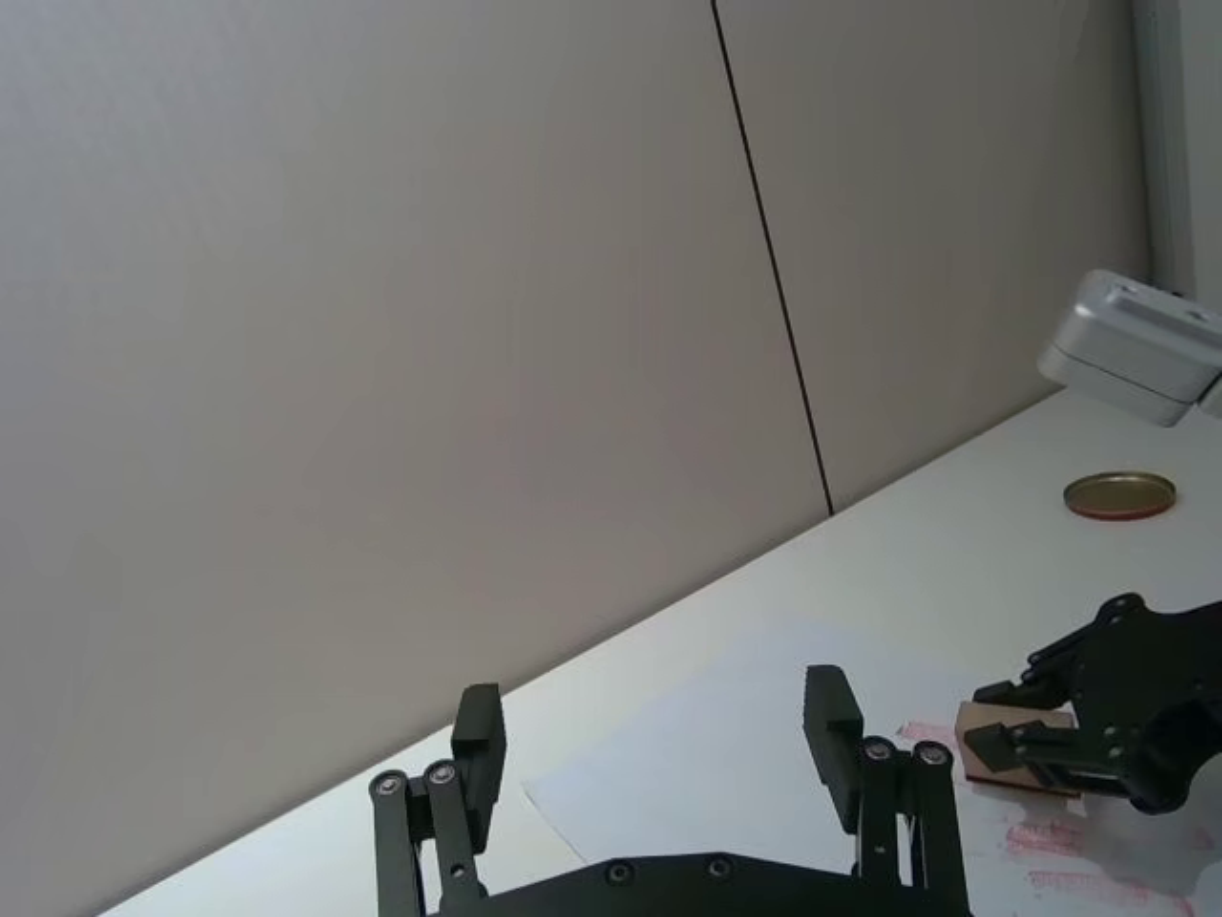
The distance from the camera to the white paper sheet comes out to 39.2 cm.
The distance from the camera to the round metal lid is 52.4 cm.
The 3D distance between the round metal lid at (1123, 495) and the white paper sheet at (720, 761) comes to 35.7 cm.
